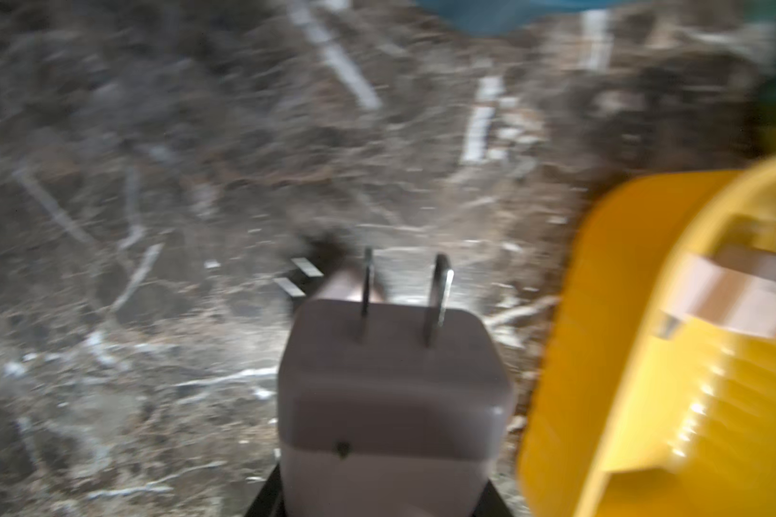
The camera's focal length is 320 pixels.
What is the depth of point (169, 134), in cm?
14.2
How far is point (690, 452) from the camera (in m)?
0.237
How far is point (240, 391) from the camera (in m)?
0.186
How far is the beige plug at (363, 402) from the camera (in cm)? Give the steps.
Actual size ≈ 4.3 cm
Opposite edges: (278, 402), (514, 402)
Apparent size = 514 - 278 = 236 px
Depth = focal length × actual size / apparent size = 320 × 4.3 / 236 = 5.8 cm
